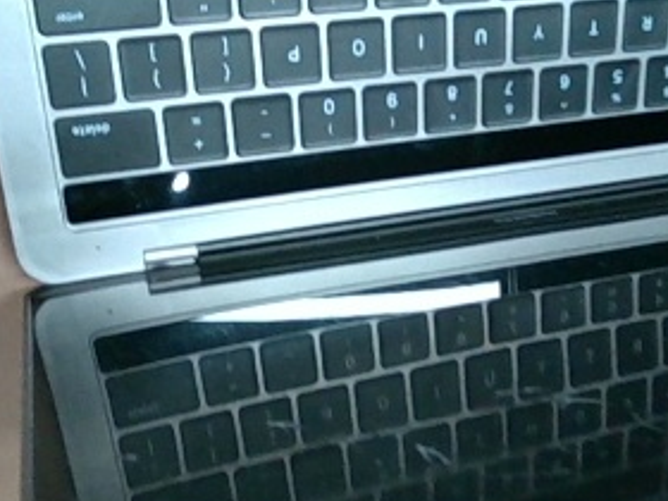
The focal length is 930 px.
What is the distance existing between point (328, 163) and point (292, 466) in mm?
120

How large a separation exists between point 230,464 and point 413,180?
5.23 inches

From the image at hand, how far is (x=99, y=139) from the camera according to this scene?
0.25m

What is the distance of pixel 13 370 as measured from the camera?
0.26m

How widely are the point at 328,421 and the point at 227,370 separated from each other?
0.108 ft

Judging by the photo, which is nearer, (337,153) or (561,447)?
(561,447)

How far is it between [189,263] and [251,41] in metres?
0.06

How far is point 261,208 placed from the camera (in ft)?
0.88

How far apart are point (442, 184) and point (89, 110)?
0.11 m

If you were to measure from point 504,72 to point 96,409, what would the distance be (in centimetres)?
15.9

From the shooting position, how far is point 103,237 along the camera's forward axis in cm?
25.4

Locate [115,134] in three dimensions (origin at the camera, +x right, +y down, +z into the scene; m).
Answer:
(-0.058, -0.030, 0.248)

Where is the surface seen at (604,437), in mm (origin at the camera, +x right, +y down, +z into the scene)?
(51, 36, 173)

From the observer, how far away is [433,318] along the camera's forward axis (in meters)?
0.23

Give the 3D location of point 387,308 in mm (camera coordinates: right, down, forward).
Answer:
(14, 15, 235)

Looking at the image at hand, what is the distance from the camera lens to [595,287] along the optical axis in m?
0.24

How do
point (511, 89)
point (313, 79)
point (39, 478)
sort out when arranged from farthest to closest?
point (511, 89) → point (313, 79) → point (39, 478)

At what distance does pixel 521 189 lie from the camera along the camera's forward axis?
29.3 cm

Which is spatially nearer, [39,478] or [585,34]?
[39,478]

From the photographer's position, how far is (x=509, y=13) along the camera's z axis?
0.28 metres

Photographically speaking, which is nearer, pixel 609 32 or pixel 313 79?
pixel 313 79

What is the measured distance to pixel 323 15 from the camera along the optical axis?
0.844 feet

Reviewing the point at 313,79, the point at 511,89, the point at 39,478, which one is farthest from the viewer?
the point at 511,89
